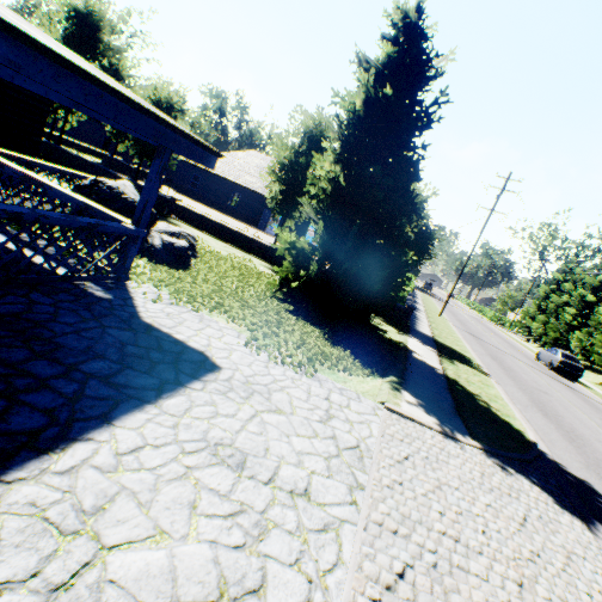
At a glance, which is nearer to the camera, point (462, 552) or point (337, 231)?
point (462, 552)

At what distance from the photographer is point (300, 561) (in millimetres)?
3006

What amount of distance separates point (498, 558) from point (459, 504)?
0.75 metres

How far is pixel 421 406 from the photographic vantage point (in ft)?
24.1

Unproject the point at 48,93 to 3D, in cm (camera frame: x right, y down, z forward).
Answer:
(-526, -435, 837)

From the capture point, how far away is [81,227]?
19.7 ft

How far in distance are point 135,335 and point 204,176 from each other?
129 feet

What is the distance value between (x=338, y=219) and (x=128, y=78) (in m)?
18.3

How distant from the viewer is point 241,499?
3.40m

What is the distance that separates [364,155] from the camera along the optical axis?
38.3 feet

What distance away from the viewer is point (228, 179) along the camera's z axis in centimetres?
4052

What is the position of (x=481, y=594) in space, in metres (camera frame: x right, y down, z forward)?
(1.62, 2.62, 3.33)

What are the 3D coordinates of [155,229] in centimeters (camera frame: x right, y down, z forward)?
(-438, -217, 1197)

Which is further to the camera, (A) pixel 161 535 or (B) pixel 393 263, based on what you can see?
(B) pixel 393 263

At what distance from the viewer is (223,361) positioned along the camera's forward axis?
5.96m

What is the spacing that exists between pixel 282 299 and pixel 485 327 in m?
38.2

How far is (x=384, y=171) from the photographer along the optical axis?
11.8m

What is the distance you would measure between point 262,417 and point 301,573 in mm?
2075

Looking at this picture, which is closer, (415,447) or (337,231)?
(415,447)

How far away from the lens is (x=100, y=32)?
2162 cm

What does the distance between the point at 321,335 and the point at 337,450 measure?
4.91 m

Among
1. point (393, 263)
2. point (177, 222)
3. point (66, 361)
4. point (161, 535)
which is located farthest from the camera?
point (177, 222)

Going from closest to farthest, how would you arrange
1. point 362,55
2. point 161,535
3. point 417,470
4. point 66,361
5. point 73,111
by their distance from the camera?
1. point 161,535
2. point 66,361
3. point 417,470
4. point 362,55
5. point 73,111
